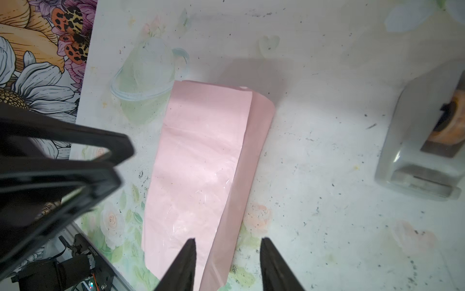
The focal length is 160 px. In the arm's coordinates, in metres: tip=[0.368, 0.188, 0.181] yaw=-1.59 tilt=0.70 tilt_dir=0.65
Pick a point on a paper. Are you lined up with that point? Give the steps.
Paper: pixel (199, 164)
Spot straight below the gripper: (278, 196)
Error right in the image ≈ -0.086 m
Error up in the image ≈ 0.045 m
Image right, in the arm's axes = (cos(yaw), sin(yaw)) = (cos(-1.59), sin(-1.59)) = (-0.019, -1.000)
Image up, in the arm's axes = (-sin(yaw), cos(yaw)) = (1.000, -0.019)
Move = error right * image right + error up * image up = -0.086 * (-0.019, -1.000) + 0.045 * (1.000, -0.019) = (0.047, 0.085) m
New position = tip + move = (0.368, 0.188) + (0.047, 0.085) = (0.415, 0.273) m
Length of the move = sqrt(0.047^2 + 0.085^2) = 0.097 m
Lined up (within 0.02 m)? 0.097 >= 0.02, so no
